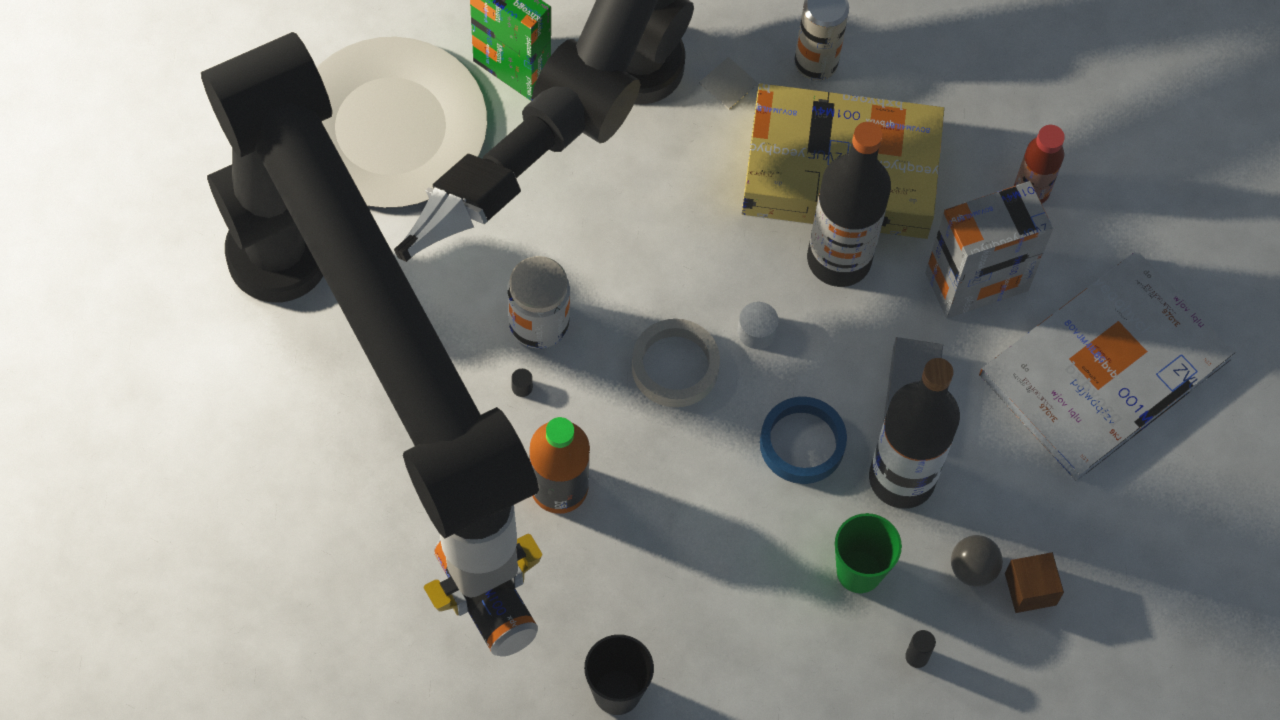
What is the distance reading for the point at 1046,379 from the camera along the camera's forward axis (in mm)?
3000

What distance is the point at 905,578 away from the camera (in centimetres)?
292.2

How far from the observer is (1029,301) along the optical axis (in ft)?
10.044

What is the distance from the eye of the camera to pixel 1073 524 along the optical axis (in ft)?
9.691

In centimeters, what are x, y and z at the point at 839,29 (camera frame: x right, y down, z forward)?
(23.1, -38.2, 306.4)

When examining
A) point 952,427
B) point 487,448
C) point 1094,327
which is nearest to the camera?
point 487,448

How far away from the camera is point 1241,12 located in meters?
3.225

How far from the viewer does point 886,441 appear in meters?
2.833

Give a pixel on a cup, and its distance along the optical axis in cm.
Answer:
(618, 672), 286.5 cm

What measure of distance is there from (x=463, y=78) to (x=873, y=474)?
0.687 m

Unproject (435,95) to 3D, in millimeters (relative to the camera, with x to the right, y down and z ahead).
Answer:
(-242, -314, 3139)

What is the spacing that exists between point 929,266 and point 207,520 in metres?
0.868

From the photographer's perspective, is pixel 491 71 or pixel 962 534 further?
pixel 491 71

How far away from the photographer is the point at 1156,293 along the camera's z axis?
3.047 m

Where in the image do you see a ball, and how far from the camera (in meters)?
(976, 560), 2.875 meters

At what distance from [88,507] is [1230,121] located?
4.623ft

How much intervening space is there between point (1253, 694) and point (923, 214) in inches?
25.60

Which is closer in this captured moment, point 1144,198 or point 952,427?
point 952,427

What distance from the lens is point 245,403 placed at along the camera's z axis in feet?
9.778
